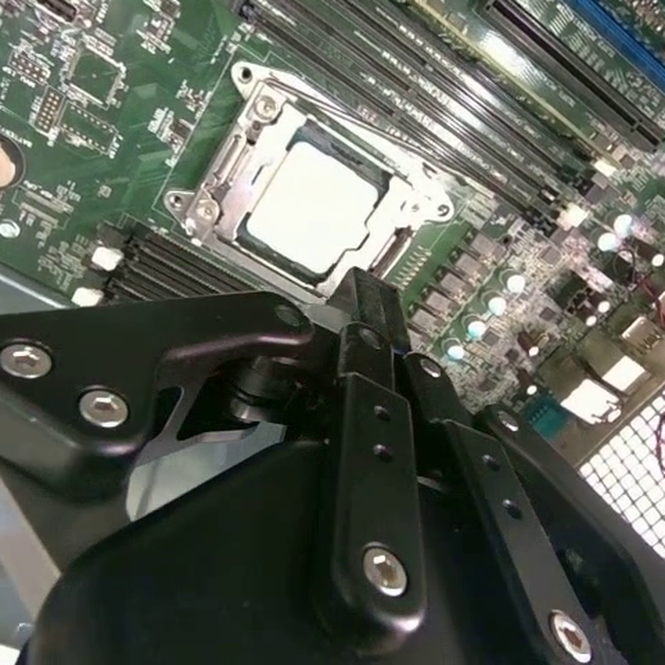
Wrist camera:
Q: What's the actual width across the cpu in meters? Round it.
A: I'd estimate 0.04 metres.
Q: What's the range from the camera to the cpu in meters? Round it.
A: 0.22 metres.
